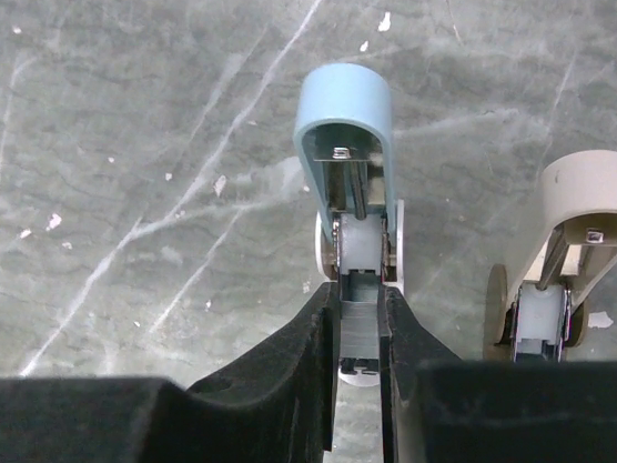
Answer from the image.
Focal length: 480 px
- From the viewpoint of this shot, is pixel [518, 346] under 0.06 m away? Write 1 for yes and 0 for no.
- 0
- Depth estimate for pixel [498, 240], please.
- The photo places pixel [498, 240] at a depth of 0.162 m.
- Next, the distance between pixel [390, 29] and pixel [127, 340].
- As the crow flies, pixel [390, 29] to pixel [127, 340] is 0.152 m.
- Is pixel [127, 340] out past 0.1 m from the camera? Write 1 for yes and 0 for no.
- 1
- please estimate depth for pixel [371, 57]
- Seen from the camera, pixel [371, 57] lies at a depth of 0.168 m.
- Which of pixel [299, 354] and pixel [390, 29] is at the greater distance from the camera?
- For pixel [299, 354] versus pixel [390, 29], the deeper object is pixel [390, 29].
